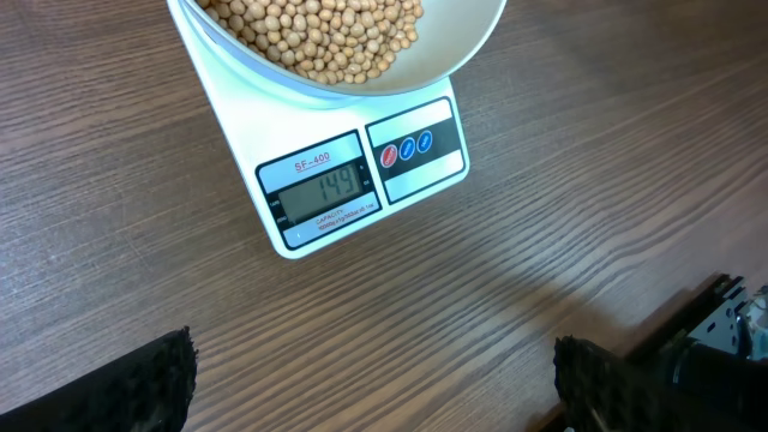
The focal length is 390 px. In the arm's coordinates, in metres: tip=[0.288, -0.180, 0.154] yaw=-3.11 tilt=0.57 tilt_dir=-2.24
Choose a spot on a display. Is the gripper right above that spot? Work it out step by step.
Display: pixel (313, 197)
Going straight down, the gripper lands at: (282, 261)
Error right in the image: about 0.015 m
Error up in the image: about 0.041 m
Image right, in the arm's axes = (cos(yaw), sin(yaw)) = (cos(-3.11), sin(-3.11)) = (-1.000, -0.032)
Image up, in the arm's axes = (-sin(yaw), cos(yaw)) = (0.032, -1.000)
Move = error right * image right + error up * image up = 0.015 * (-1.000, -0.032) + 0.041 * (0.032, -1.000) = (-0.014, -0.041) m
Target = tip + move = (0.288, -0.180) + (-0.014, -0.041) = (0.274, -0.221) m
Length of the move = sqrt((-0.014)^2 + (-0.041)^2) = 0.043 m
Lined up (within 0.02 m)? 0.043 >= 0.02, so no
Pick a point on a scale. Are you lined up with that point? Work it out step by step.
Scale: pixel (345, 157)
Going straight down, the gripper lands at: (282, 261)
Error right in the image: about 0.034 m
Error up in the image: about 0.066 m
Image right, in the arm's axes = (cos(yaw), sin(yaw)) = (cos(-3.11), sin(-3.11)) = (-1.000, -0.032)
Image up, in the arm's axes = (-sin(yaw), cos(yaw)) = (0.032, -1.000)
Move = error right * image right + error up * image up = 0.034 * (-1.000, -0.032) + 0.066 * (0.032, -1.000) = (-0.032, -0.067) m
Target = tip + move = (0.288, -0.180) + (-0.032, -0.067) = (0.256, -0.247) m
Length of the move = sqrt((-0.032)^2 + (-0.067)^2) = 0.074 m
Lined up (within 0.02 m)? 0.074 >= 0.02, so no
